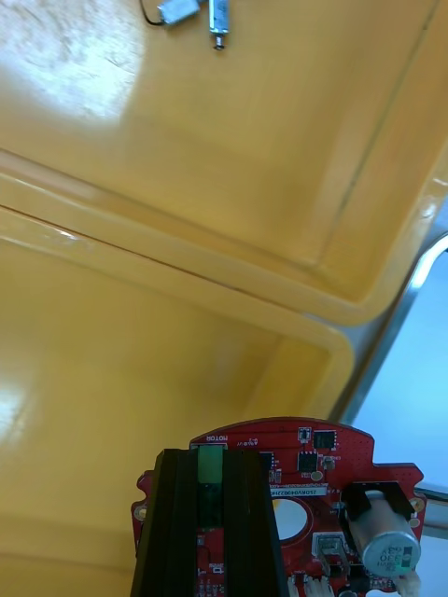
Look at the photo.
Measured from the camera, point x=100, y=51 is 212 mm away.
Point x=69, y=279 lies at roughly 245 mm from the camera.
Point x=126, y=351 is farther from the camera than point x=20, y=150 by 44 mm.
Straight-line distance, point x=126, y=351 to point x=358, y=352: 183 mm.
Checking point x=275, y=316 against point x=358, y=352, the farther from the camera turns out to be point x=358, y=352.
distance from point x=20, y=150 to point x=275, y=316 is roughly 183 mm
